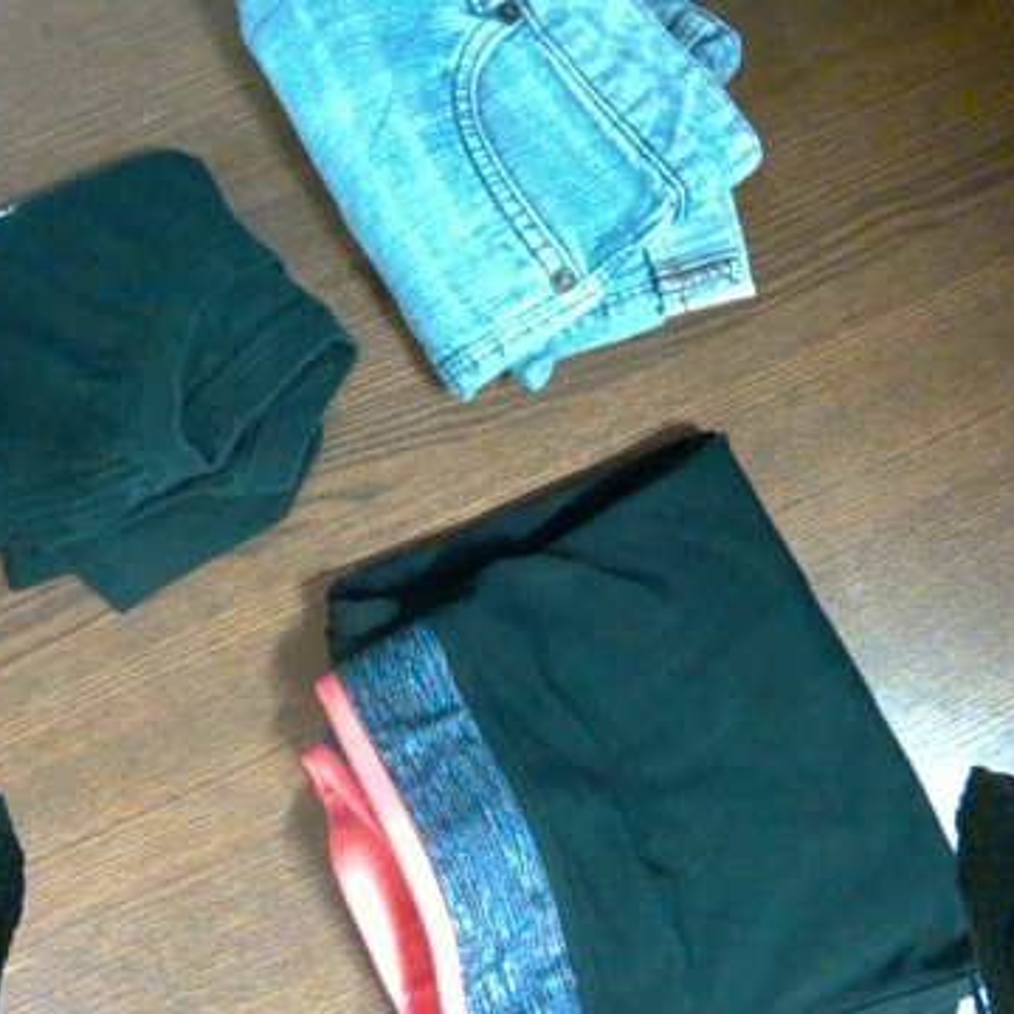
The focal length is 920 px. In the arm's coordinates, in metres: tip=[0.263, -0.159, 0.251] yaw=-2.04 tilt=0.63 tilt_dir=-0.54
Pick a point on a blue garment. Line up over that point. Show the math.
Blue garment: pixel (530, 142)
Going straight down, the gripper lands at: (419, 732)
Offset right in the image ≈ 0.039 m
Offset up in the image ≈ 0.221 m
Image right, in the arm's axes = (cos(yaw), sin(yaw)) = (cos(-2.04), sin(-2.04)) = (-0.452, -0.892)
Image up, in the arm's axes = (-sin(yaw), cos(yaw)) = (0.892, -0.452)
Move = offset right · image right + offset up · image up = 0.039 · (-0.452, -0.892) + 0.221 · (0.892, -0.452) = (0.180, -0.135) m
Goal = tip + move = (0.263, -0.159) + (0.180, -0.135) = (0.443, -0.294) m
Distance to move = √(0.180² + (-0.135)²) = 0.225 m
Lined up already (within 0.02 m)? 0.225 ≥ 0.02, so no
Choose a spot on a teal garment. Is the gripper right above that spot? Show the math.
Teal garment: pixel (105, 356)
Going straight down, the gripper lands at: (419, 732)
Offset right in the image ≈ -0.117 m
Offset up in the image ≈ 0.134 m
Image right, in the arm's axes = (cos(yaw), sin(yaw)) = (cos(-2.04), sin(-2.04)) = (-0.452, -0.892)
Image up, in the arm's axes = (-sin(yaw), cos(yaw)) = (0.892, -0.452)
Move = offset right · image right + offset up · image up = -0.117 · (-0.452, -0.892) + 0.134 · (0.892, -0.452) = (0.172, 0.044) m
Goal = tip + move = (0.263, -0.159) + (0.172, 0.044) = (0.435, -0.115) m
Distance to move = √(0.172² + 0.044²) = 0.178 m
Lined up (within 0.02 m)? 0.178 ≥ 0.02, so no
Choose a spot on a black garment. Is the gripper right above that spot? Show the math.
Black garment: pixel (714, 778)
Going straight down, the gripper lands at: (419, 732)
Offset right in the image ≈ 0.107 m
Offset up in the image ≈ -0.017 m
Image right, in the arm's axes = (cos(yaw), sin(yaw)) = (cos(-2.04), sin(-2.04)) = (-0.452, -0.892)
Image up, in the arm's axes = (-sin(yaw), cos(yaw)) = (0.892, -0.452)
Move = offset right · image right + offset up · image up = 0.107 · (-0.452, -0.892) + (-0.017) · (0.892, -0.452) = (-0.064, -0.088) m
Goal = tip + move = (0.263, -0.159) + (-0.064, -0.088) = (0.199, -0.247) m
Distance to move = √((-0.064)² + (-0.088)²) = 0.109 m
Lined up (within 0.02 m)? 0.109 ≥ 0.02, so no
